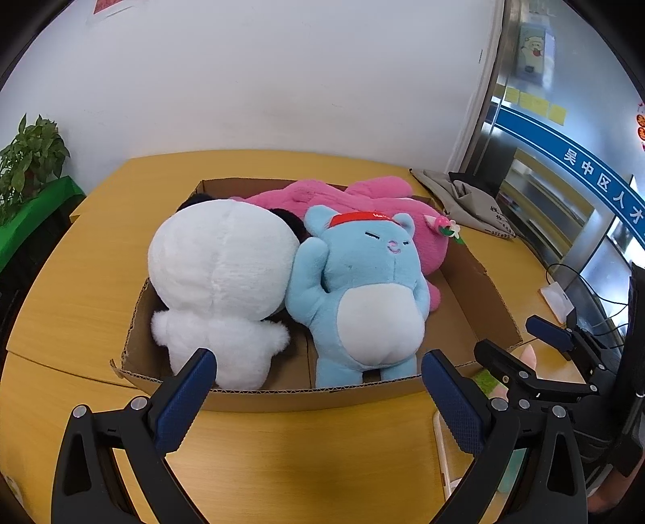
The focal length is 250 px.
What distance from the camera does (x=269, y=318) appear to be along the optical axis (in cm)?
27.2

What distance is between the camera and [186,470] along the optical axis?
0.16m

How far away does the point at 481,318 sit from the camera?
0.32 metres

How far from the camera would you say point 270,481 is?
6.70 inches

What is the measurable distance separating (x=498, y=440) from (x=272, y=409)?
199mm

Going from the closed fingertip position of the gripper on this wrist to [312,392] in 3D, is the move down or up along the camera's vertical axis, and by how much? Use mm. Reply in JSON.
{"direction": "down", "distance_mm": 48}

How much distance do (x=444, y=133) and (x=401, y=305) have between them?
0.93 meters

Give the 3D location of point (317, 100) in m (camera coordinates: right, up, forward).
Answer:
(-0.005, 0.579, 0.658)

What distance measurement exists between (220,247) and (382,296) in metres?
0.14

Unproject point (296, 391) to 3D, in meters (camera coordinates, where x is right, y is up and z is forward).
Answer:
(-0.016, -0.081, 0.165)

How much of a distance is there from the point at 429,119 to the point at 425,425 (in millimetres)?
970

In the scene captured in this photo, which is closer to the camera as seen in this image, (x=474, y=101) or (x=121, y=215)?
(x=121, y=215)

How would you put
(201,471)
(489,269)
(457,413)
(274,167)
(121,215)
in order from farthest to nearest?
1. (274,167)
2. (489,269)
3. (121,215)
4. (201,471)
5. (457,413)

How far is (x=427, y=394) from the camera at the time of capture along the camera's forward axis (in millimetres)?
257

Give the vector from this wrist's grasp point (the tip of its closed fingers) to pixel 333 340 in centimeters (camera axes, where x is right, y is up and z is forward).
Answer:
(1.3, -2.0, 8.4)

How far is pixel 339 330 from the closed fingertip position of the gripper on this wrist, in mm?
84

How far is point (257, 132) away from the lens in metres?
0.71

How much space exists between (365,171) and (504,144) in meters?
0.64

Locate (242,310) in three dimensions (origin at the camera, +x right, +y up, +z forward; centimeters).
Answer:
(-6.4, -2.7, 19.9)

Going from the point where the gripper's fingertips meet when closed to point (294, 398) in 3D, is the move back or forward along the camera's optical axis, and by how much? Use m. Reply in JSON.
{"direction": "forward", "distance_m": 0.045}

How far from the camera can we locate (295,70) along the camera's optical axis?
568 mm

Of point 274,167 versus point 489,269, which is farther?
point 274,167

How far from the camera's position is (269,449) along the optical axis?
0.19 m

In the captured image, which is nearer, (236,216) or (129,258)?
(236,216)

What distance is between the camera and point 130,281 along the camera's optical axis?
11.61 inches

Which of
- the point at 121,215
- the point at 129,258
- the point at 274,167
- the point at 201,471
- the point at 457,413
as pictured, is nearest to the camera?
the point at 457,413

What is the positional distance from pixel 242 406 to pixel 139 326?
4.68 inches
